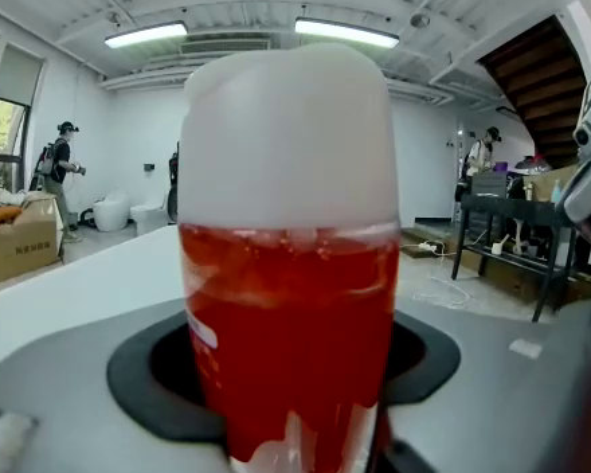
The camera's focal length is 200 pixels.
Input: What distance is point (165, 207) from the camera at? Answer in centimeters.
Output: It's about 256.6 cm away.
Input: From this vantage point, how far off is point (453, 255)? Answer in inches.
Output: Estimated at 89.2 in.
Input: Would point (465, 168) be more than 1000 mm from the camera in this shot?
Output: Yes.
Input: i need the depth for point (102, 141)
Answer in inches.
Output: About 93.4 in from the camera.
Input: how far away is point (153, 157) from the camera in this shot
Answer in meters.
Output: It's 2.677 m away.
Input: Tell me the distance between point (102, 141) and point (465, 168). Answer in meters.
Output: I get 5.968 m.
